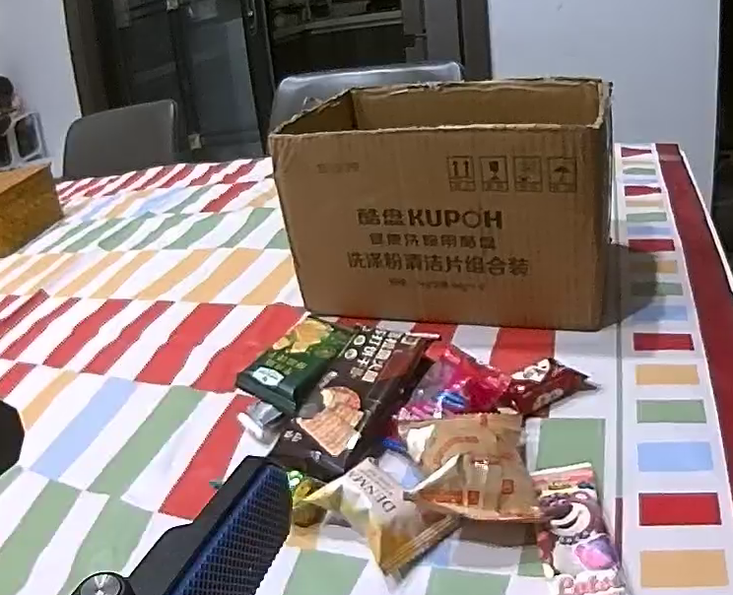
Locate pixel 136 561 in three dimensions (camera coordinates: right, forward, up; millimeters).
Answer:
(-136, 299, -141)

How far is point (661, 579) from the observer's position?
22.6 cm

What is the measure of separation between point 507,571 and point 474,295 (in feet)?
0.68

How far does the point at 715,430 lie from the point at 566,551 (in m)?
0.12

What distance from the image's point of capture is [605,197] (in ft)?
1.18

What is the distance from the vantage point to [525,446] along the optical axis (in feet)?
1.05

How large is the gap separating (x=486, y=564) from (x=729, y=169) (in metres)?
2.07

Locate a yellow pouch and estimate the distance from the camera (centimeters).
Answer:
(385,505), 27.3 centimeters

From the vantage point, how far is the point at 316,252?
45.4 centimetres

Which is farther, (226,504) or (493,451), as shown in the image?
(493,451)

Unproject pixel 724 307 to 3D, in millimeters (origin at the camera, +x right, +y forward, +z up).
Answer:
(258, 387, -9)

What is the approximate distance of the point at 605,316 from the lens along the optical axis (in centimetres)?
41.1

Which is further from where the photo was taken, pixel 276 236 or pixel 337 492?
pixel 276 236

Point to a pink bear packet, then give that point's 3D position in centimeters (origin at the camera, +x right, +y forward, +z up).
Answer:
(593, 577), at (9.0, 22.7, -12.2)

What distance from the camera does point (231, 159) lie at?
6.823 feet

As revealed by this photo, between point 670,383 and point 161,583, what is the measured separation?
33.4 cm

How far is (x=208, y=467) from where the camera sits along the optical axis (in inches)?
14.09

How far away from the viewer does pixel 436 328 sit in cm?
44.0

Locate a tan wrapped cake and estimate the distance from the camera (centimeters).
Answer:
(474,469), 26.5 centimeters

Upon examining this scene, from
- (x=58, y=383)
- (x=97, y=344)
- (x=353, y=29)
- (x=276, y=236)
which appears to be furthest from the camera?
(x=353, y=29)
